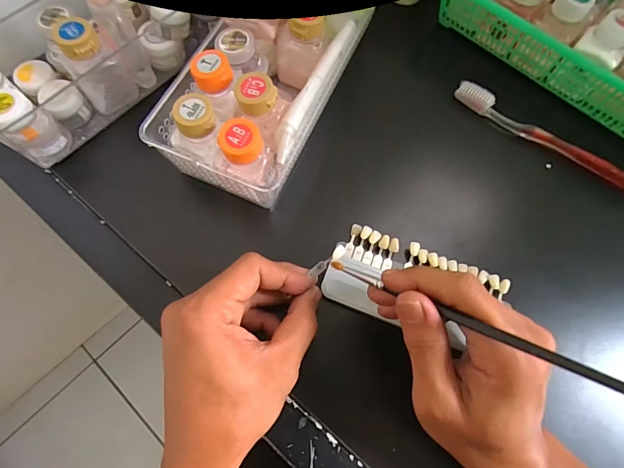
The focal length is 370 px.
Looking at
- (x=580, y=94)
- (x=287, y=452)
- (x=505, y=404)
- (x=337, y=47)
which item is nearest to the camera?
(x=505, y=404)

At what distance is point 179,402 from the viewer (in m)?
0.21

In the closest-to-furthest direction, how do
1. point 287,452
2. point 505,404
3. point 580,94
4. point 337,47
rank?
point 505,404, point 287,452, point 337,47, point 580,94

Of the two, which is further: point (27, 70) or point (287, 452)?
point (27, 70)

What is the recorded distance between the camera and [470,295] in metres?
0.20

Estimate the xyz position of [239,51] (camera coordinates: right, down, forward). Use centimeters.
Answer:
(-5.8, -14.7, 30.2)

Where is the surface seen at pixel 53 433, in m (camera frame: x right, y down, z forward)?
(-0.614, 0.474, 0.888)

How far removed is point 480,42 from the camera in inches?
15.42

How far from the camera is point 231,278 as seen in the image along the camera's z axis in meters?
0.23

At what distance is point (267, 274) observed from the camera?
9.50 inches

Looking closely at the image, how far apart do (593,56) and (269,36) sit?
0.960ft

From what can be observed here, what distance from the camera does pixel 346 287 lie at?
0.30m

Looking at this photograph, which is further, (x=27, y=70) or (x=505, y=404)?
(x=27, y=70)

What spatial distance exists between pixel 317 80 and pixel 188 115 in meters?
0.10

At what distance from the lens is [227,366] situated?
212 millimetres

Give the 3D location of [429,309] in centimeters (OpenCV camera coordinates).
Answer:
(6.4, 4.1, 20.2)

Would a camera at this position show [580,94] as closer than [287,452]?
No

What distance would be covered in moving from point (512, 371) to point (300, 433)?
151 millimetres

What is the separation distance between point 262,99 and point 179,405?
0.21 m

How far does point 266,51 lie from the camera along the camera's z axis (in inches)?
13.35

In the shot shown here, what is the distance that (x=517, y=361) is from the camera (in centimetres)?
18.5

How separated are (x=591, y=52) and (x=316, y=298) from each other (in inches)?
13.19

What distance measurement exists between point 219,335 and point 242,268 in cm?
4.3
